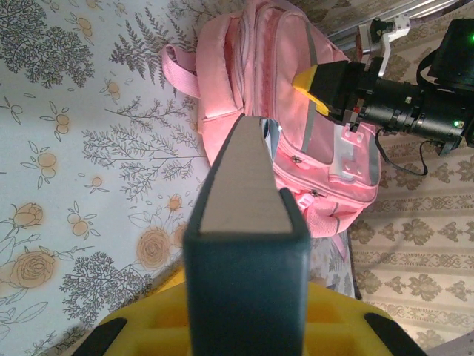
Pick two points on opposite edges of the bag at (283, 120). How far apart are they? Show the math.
Physical size ≈ 36.5 cm
Opposite edges: (228, 14), (341, 230)
Size in pixels = √((341 − 228)² + (230 − 14)²) = 244 px
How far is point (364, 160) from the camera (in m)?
0.500
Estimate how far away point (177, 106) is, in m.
0.343
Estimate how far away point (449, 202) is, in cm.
68.0
